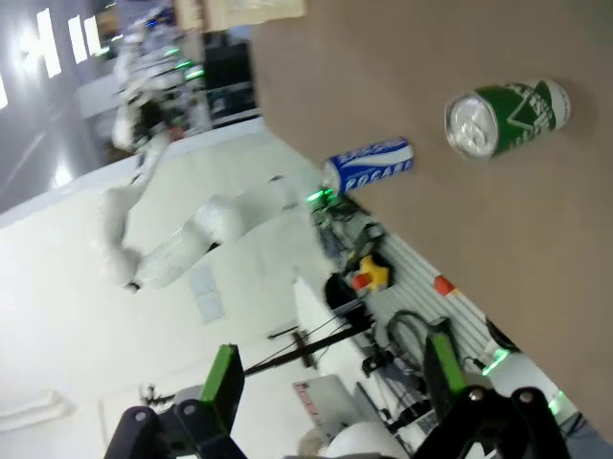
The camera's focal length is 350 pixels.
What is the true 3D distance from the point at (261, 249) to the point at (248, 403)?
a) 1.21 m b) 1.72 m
a

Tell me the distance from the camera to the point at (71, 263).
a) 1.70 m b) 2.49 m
a

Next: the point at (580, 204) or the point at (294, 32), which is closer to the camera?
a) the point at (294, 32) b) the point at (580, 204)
b

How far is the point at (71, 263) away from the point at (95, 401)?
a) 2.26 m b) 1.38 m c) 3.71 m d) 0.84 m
b

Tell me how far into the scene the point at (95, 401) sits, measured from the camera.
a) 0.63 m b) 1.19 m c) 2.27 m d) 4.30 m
c

